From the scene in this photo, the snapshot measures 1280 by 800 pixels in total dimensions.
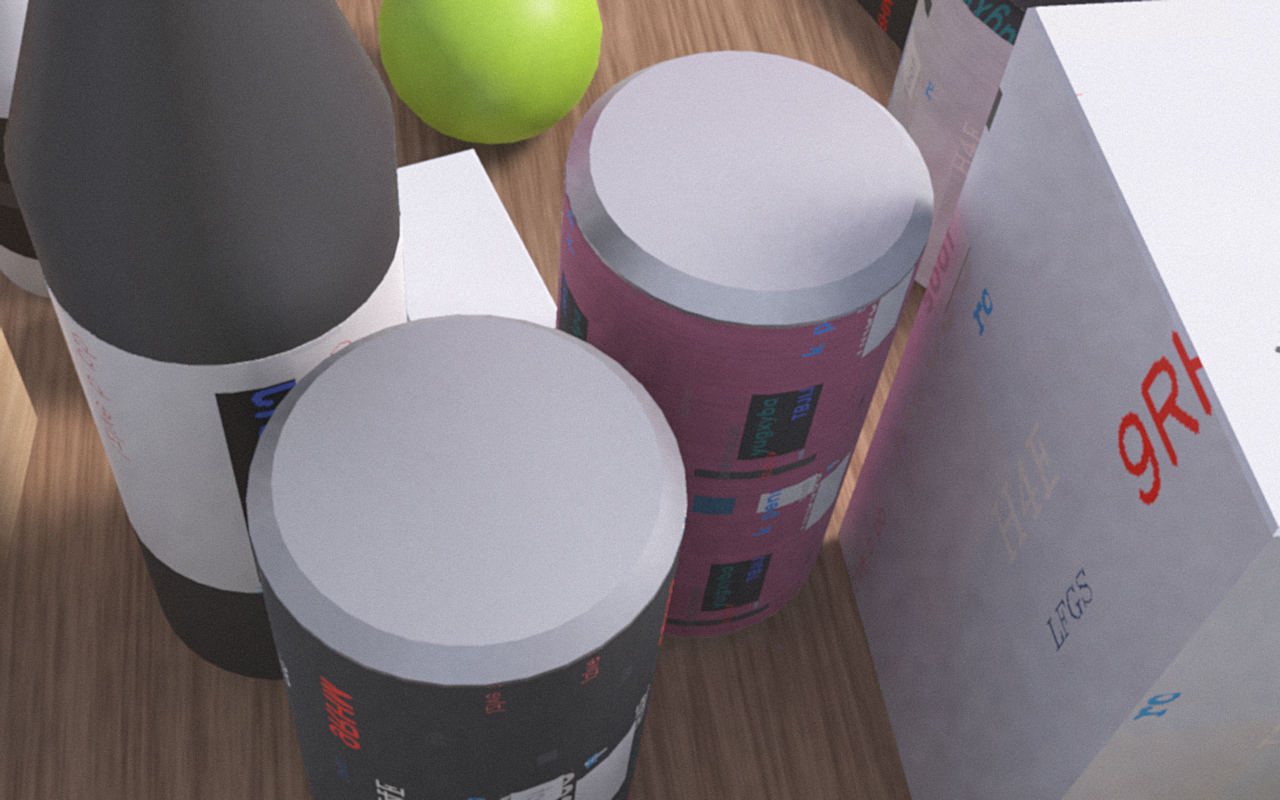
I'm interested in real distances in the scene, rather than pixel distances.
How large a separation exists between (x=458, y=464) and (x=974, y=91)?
0.186 metres

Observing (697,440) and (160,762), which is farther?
(160,762)

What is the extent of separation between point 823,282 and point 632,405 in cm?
4.2

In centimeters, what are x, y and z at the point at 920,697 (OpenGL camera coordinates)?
(5.8, -6.2, -32.4)

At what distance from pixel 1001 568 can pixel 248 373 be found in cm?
13.3

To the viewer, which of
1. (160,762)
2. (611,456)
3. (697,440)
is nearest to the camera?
(611,456)

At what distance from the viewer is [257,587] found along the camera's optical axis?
1.007ft

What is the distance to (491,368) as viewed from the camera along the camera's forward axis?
244 millimetres

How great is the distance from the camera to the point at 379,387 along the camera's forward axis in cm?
24.0

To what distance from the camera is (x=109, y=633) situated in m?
0.344

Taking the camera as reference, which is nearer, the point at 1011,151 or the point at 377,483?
the point at 377,483

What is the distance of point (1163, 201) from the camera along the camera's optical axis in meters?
0.220

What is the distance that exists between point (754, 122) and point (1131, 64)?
0.228ft

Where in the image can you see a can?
(467, 562)

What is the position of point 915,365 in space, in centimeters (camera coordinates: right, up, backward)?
(5.5, 0.7, -30.9)

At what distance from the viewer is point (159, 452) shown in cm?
27.1

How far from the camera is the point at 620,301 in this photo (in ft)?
0.877

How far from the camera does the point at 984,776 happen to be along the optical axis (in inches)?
11.51
